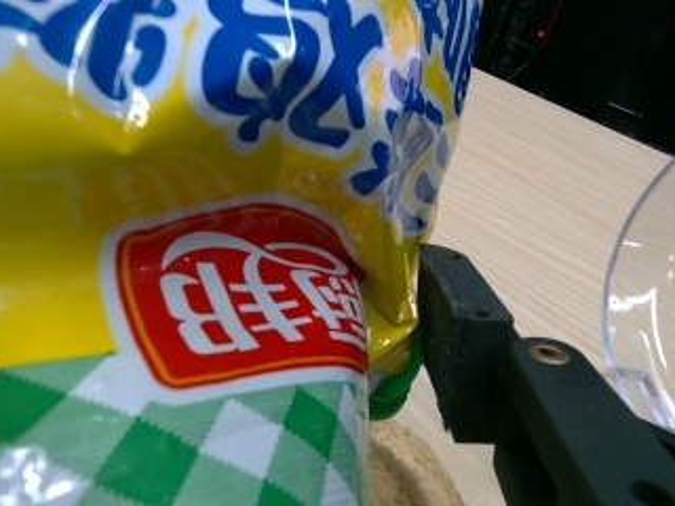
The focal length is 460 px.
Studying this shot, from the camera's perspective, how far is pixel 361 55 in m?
0.071

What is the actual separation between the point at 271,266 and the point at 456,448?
17.0 centimetres

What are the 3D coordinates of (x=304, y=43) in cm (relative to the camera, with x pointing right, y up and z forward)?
(-0.5, 3.0, 6.5)

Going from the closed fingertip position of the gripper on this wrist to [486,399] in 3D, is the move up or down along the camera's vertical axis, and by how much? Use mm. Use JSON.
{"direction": "down", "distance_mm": 20}

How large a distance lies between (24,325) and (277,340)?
0.031m

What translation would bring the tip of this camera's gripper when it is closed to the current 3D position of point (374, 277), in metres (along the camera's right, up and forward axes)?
(-0.001, 0.002, -0.020)

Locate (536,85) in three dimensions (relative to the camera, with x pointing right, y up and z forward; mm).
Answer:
(794, 668, 1818)

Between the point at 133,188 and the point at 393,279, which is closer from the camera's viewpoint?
the point at 133,188

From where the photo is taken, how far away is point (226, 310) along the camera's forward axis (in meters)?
0.065

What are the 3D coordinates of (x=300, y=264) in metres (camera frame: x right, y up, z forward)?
(-0.006, -0.002, 0.077)

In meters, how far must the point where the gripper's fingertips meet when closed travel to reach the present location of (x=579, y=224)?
0.292

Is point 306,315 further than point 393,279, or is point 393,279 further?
point 393,279

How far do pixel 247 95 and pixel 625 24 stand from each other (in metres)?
1.831

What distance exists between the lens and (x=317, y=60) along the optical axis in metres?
0.066

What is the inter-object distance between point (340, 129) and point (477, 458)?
0.182 meters

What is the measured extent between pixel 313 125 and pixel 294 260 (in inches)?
0.87

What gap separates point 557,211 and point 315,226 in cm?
32.6

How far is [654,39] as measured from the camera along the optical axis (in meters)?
1.510

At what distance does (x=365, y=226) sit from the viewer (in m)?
0.084

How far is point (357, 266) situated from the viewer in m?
0.090

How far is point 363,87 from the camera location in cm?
7.1

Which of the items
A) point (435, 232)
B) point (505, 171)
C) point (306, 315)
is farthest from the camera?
point (505, 171)

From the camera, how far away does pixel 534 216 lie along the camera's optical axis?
346 millimetres

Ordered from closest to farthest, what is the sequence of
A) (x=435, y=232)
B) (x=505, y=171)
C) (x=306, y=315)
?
(x=306, y=315)
(x=435, y=232)
(x=505, y=171)

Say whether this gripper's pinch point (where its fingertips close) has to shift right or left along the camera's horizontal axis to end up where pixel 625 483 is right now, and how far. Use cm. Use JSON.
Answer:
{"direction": "right", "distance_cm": 2.3}

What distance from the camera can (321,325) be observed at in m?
0.071

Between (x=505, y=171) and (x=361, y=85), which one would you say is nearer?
(x=361, y=85)
